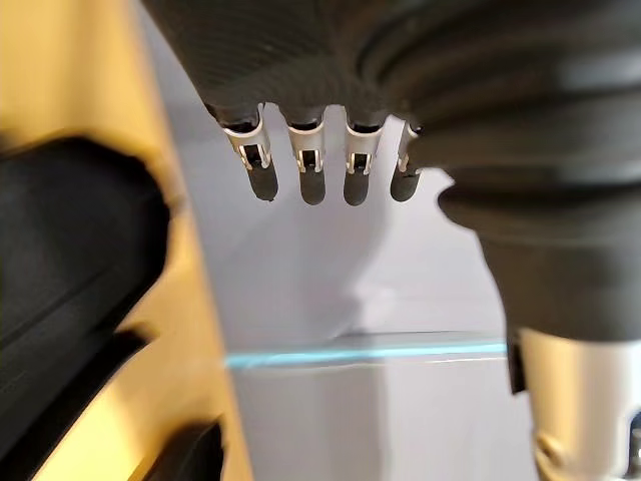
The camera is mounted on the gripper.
Prompt: From this vantage point, how far off is the surface at <454, 314>? [centimeters] Roughly is fine.
Response: It's about 77cm away.

Prompt: i need the depth for the surface at <377, 268>
[centimeters] Roughly is fine.
Response: Its depth is about 74cm.

Prompt: How much more depth does the surface at <266, 285> have than the surface at <248, 35>? [centimeters] Roughly is fine.
Response: Something like 69cm.

Prompt: Let me know the depth of the surface at <456, 378>. [centimeters] Roughly is fine.
Response: Looks like 81cm.

Prompt: What distance is the surface at <429, 266> from the camera at? [centimeters] Roughly is fine.
Response: The surface at <429, 266> sits about 74cm away.

Prompt: Could you estimate how far the surface at <57, 347> is from the camera? [centimeters] Roughly is fine.
Response: Maybe 22cm.

